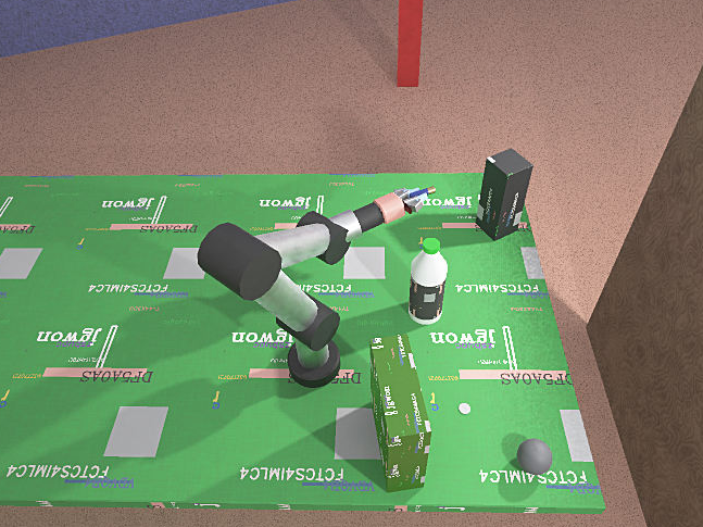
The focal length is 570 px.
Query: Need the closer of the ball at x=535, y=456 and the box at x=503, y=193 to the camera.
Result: the ball
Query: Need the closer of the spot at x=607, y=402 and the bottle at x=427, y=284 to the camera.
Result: the bottle at x=427, y=284
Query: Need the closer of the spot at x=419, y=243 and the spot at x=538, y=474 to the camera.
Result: the spot at x=538, y=474
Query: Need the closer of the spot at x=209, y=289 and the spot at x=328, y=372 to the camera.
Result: the spot at x=328, y=372
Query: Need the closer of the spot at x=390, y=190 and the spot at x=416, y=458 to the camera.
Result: the spot at x=416, y=458
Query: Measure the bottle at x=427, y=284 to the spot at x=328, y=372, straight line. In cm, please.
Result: 24.4 centimetres
